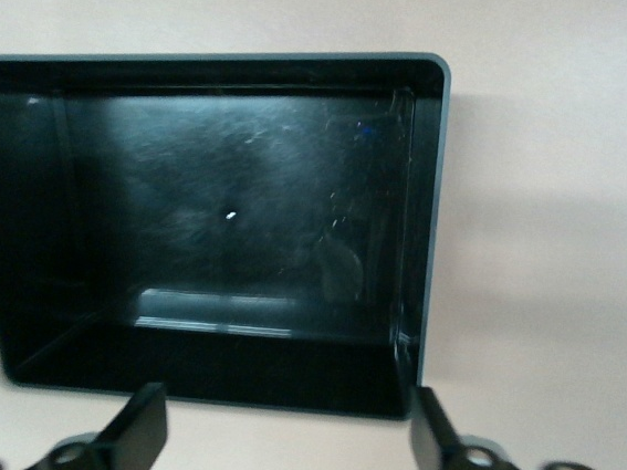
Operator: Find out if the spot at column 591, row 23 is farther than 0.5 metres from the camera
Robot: no
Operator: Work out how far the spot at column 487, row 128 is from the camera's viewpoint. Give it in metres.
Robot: Looks like 0.34 metres.
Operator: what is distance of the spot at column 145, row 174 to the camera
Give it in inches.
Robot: Maybe 15 inches.
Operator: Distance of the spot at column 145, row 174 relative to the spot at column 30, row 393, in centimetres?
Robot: About 29 centimetres.
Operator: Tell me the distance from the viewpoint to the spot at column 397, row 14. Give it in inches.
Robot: Maybe 13 inches.
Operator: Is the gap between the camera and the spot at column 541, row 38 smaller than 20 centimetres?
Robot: no
